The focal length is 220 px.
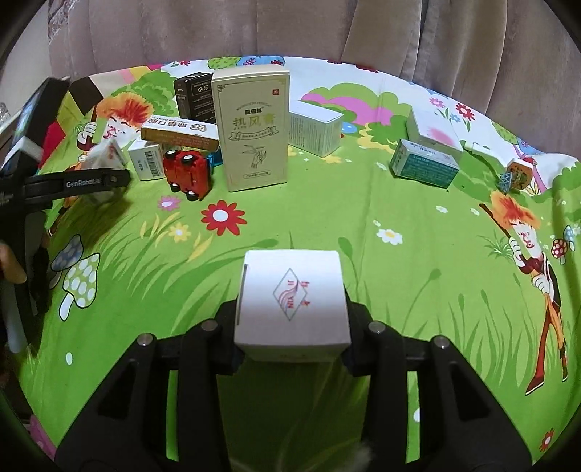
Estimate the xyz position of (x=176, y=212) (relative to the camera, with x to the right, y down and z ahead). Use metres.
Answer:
(-0.096, -0.012, 0.166)

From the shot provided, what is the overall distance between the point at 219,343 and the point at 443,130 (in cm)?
31.9

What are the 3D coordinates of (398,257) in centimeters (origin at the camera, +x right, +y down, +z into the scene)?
(7.3, 2.1, 14.2)

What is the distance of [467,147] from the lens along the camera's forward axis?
255 mm

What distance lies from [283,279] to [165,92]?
1.364ft

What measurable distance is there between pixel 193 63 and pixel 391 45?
409mm

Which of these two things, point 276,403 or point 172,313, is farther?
point 172,313

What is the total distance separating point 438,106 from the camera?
0.286 m

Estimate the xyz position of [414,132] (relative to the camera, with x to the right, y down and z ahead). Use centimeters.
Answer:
(15.2, -11.9, 23.4)

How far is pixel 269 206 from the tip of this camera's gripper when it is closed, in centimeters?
7.1

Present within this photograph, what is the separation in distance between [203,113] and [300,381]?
262 millimetres

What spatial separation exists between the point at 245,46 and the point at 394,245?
49.0 cm

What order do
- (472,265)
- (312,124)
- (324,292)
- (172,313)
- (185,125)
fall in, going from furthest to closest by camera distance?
(312,124) → (185,125) → (472,265) → (172,313) → (324,292)

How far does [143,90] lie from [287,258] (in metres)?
0.405

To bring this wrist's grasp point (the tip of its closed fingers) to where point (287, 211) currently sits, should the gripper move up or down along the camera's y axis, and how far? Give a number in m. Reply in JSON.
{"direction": "up", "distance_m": 0.048}

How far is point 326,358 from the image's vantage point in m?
0.085

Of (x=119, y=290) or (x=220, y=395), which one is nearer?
(x=220, y=395)

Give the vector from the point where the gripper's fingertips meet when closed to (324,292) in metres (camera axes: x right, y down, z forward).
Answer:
(0.011, -0.011, -0.047)

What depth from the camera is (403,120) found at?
0.934 feet

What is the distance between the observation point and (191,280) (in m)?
0.128

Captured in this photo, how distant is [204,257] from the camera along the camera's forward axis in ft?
0.458

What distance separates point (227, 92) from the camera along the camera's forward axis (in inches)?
4.64

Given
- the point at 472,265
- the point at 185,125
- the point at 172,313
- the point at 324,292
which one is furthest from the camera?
the point at 185,125

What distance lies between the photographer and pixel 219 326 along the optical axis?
0.247 ft

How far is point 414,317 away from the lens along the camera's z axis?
11.3 centimetres

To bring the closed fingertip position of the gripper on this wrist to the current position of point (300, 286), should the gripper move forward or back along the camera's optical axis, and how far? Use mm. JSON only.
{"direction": "back", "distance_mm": 46}
